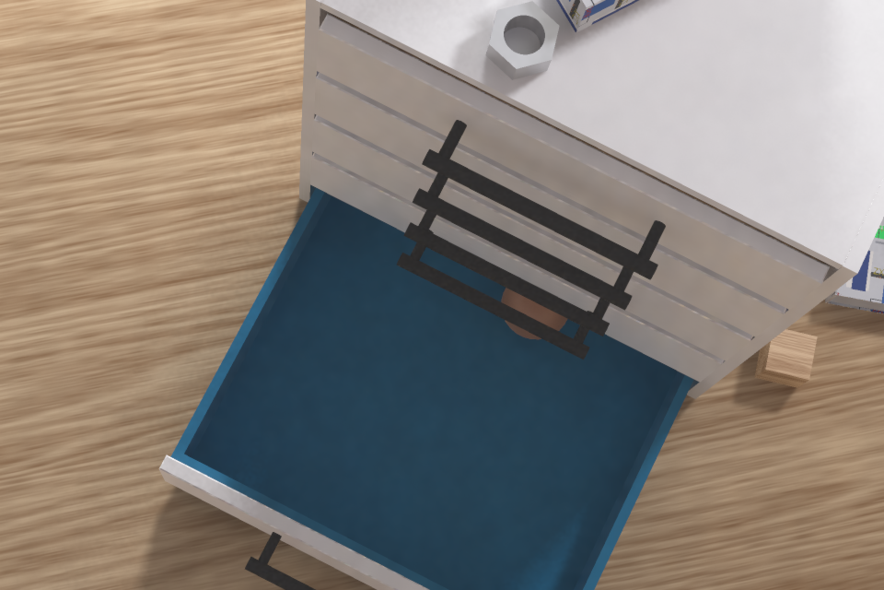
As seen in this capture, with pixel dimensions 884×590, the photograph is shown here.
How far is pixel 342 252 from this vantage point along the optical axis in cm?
158.9

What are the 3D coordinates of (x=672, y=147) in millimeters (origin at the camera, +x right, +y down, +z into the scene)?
(140, -89, 1158)

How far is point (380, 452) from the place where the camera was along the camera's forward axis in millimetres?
1556

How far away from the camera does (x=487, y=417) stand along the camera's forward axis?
1.569 m

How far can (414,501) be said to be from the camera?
1.550 m

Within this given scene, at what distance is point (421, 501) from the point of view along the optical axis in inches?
61.02

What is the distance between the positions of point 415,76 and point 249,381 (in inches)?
18.27

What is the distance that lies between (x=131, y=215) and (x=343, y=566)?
0.349m

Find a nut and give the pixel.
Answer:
(531, 22)

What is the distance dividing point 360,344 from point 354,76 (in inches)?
15.68

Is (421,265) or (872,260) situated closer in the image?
(421,265)

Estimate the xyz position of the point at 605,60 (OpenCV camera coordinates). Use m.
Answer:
(0.100, -0.143, 1.167)

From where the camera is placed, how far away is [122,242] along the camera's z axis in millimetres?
1589

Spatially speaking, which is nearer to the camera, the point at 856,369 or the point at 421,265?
the point at 421,265

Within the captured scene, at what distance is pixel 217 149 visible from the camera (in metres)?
1.613

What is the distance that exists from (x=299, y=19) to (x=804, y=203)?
2.037 ft

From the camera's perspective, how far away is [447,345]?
157.9cm
